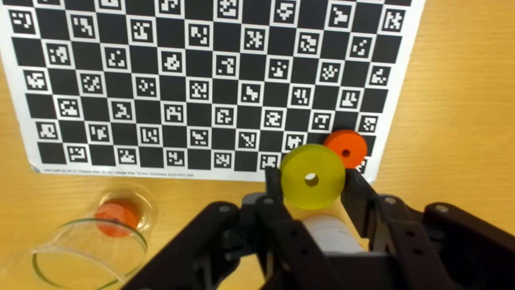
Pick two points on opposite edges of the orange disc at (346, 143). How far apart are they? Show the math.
True span ≈ 3.5 cm
Edge pixels: (334, 131), (362, 160)
Apparent span = √((362 - 334)² + (160 - 131)²) = 40 px
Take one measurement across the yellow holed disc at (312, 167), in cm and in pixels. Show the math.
True span ≈ 3.8 cm
Edge pixels: (312, 144), (312, 209)
Apparent span = 209 - 144 = 65 px
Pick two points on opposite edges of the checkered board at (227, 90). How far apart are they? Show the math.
True span ≈ 30.0 cm
Edge pixels: (10, 90), (400, 90)
Apparent span = 400 - 10 = 390 px
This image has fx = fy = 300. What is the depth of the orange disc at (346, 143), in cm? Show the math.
Depth = focal length × true span / apparent span = 300 × 3.5 / 40 = 26.2 cm
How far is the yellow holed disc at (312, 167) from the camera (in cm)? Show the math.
Depth = focal length × true span / apparent span = 300 × 3.8 / 65 = 17.5 cm
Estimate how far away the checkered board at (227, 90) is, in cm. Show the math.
Depth = focal length × true span / apparent span = 300 × 30.0 / 390 = 23.1 cm
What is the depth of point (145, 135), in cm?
24.2
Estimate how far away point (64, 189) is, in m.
0.264
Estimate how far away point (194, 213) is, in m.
0.280
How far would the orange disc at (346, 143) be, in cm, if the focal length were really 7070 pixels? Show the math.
Depth = focal length × true span / apparent span = 7070 × 3.5 / 40 = 618.6 cm
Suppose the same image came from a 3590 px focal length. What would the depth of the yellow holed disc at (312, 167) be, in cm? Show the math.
Depth = focal length × true span / apparent span = 3590 × 3.8 / 65 = 209.9 cm
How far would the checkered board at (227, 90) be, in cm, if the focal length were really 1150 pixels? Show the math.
Depth = focal length × true span / apparent span = 1150 × 30.0 / 390 = 88.5 cm
